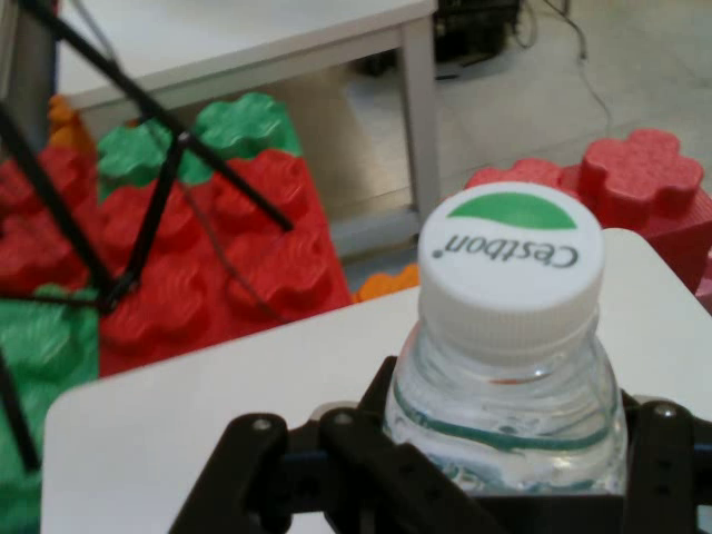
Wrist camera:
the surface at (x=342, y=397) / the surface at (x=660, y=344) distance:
280 mm.
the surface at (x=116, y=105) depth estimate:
1058 mm.
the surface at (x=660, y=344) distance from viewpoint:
587 mm.
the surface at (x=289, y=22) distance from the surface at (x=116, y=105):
302 mm.
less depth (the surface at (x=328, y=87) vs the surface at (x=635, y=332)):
The surface at (x=635, y=332).
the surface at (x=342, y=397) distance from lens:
593 mm.
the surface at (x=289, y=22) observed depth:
1082 mm.
